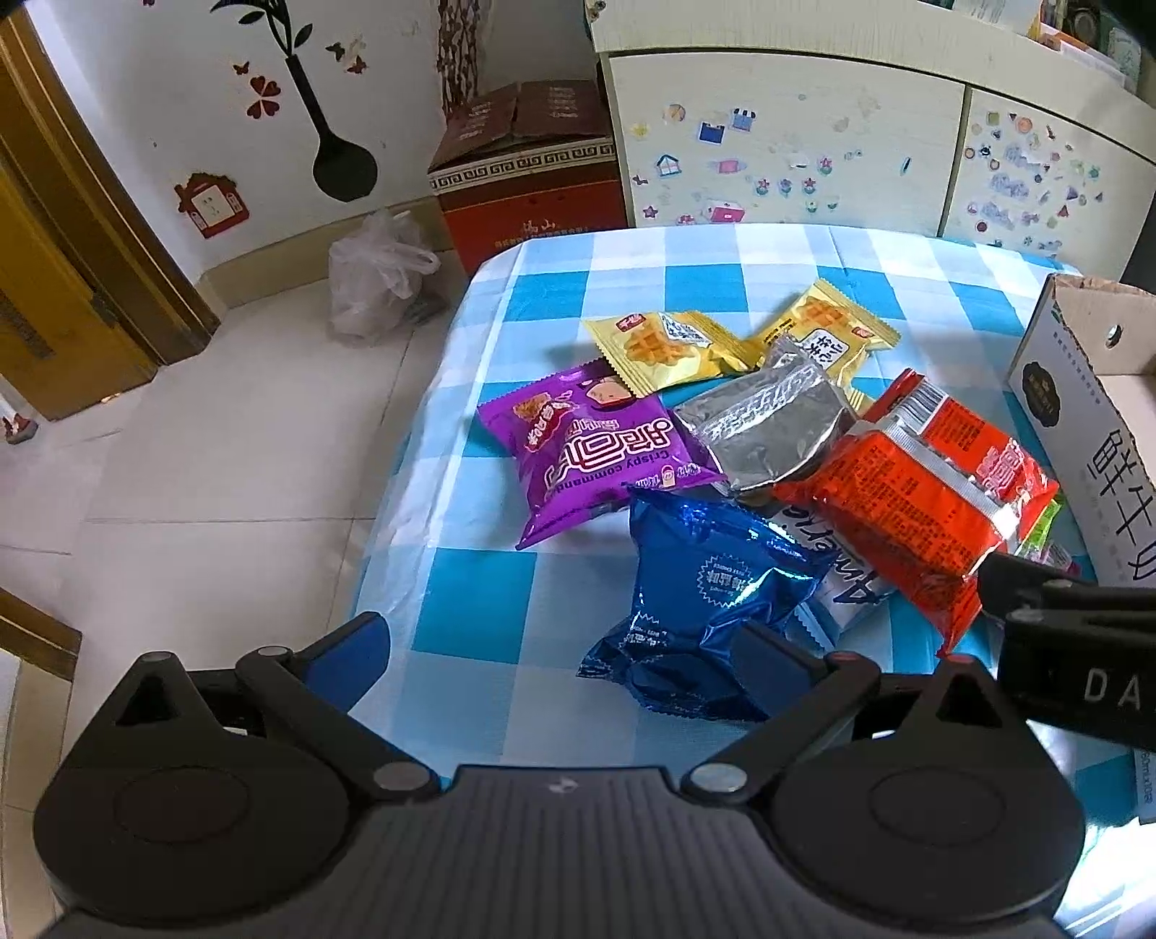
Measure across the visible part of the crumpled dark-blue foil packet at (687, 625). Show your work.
Actual span: about 8.7 cm
Edges: (649, 709), (742, 507)
Span in pixels = sqrt((742 - 649)^2 + (709 - 507)^2) = 222 px
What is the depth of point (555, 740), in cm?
21.0
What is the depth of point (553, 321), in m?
0.34
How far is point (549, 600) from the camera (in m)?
0.24
